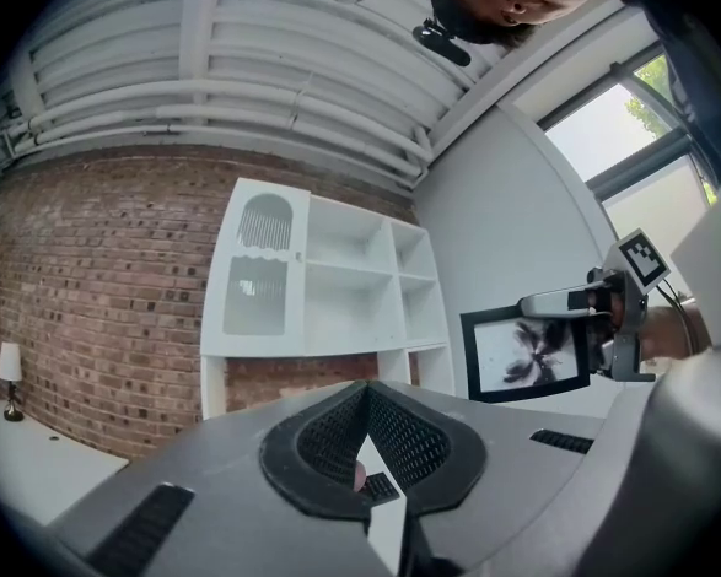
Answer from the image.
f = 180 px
- the spot at pixel (360,259) vs the spot at pixel (344,170) closest: spot at pixel (360,259)
- lens-to-spot at pixel (418,146) distance (inches): 43.1
- the spot at pixel (329,247)-the spot at pixel (231,339) closer to camera: spot at pixel (231,339)
